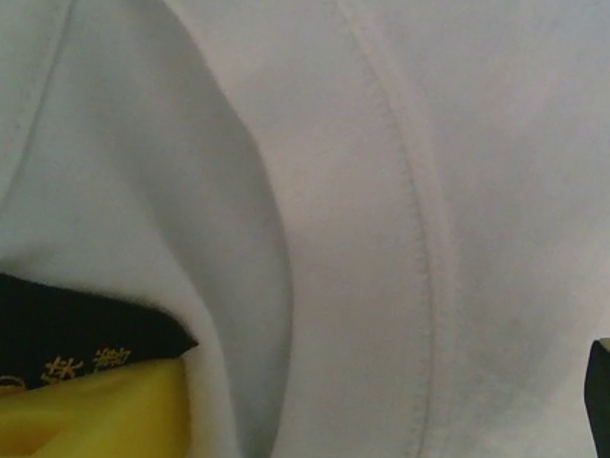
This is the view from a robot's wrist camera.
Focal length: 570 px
Give the vertical distance between the gripper's pointing direction and the black neck label at (16, 335) in the hand-mounted camera view.
1.1 cm up
How far from the tips of my gripper is the white cloth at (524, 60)?
About 6.0 cm
how far left-right is the black neck label at (16, 335) relative to the hand
5.6 cm left
